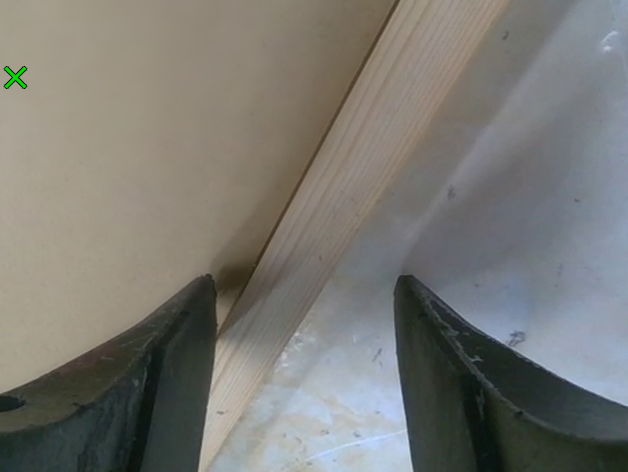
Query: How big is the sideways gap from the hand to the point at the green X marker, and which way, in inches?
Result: 2.6 inches to the left, roughly.
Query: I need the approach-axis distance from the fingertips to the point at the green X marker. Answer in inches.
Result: Close to 1.2 inches.
